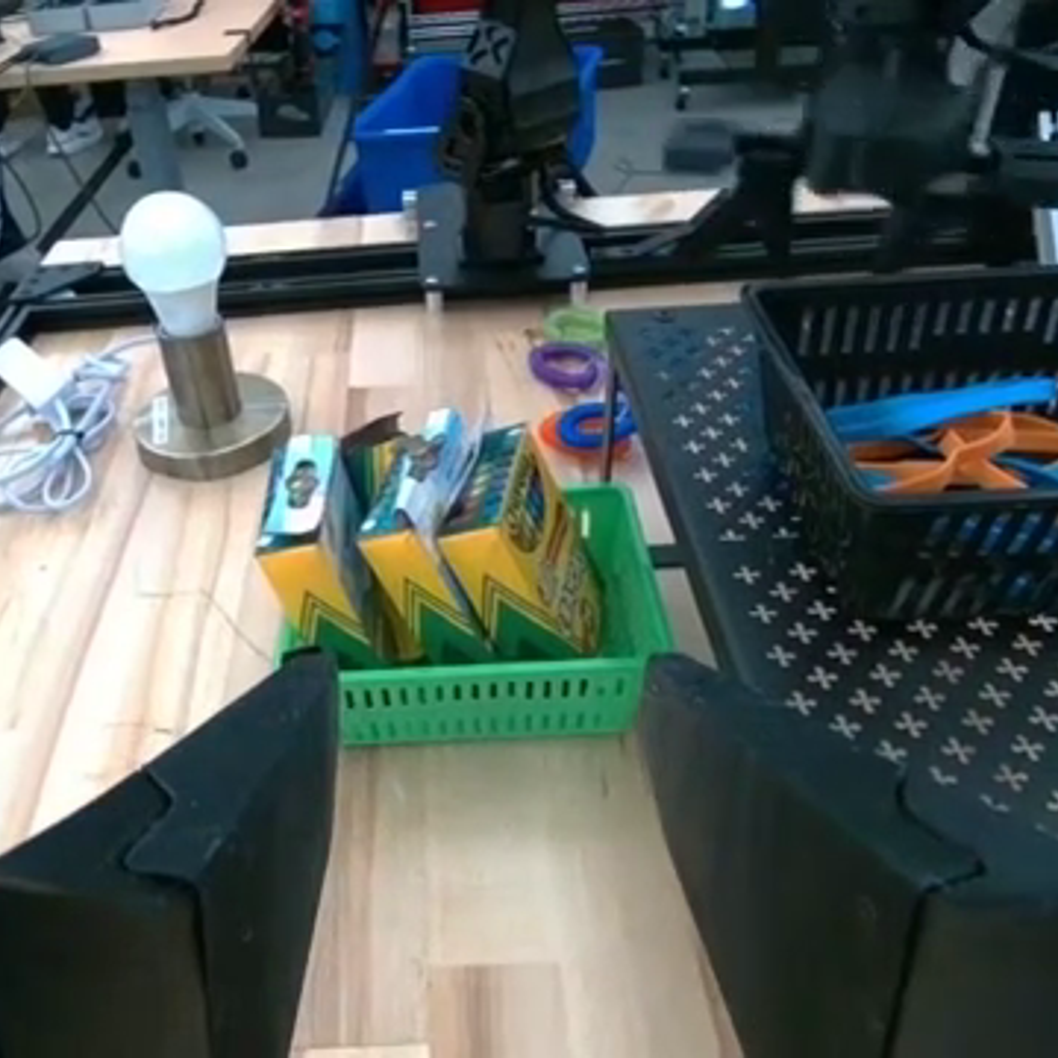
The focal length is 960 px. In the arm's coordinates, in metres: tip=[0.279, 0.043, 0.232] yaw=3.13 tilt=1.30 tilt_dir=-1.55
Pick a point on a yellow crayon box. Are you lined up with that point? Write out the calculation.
Yellow crayon box: at (515, 556)
Where the gripper would land if lowered vertically: below the picture
Error right in the picture ~ 0.011 m
Error up in the picture ~ 0.216 m
Picture right, in the arm's axes = (cos(yaw), sin(yaw)) = (cos(3.13), sin(3.13)) = (-1.000, 0.012)
Picture up, in the arm's axes = (-sin(yaw), cos(yaw)) = (-0.012, -1.000)
Move = error right * picture right + error up * picture up = 0.011 * (-1.000, 0.012) + 0.216 * (-0.012, -1.000) = (-0.014, -0.216) m
Target = tip + move = (0.279, 0.043) + (-0.014, -0.216) = (0.265, -0.173) m
Distance to move = sqrt((-0.014)**2 + (-0.216)**2) = 0.216 m
Lined up (within 0.02 m)? 0.216 >= 0.02, so no
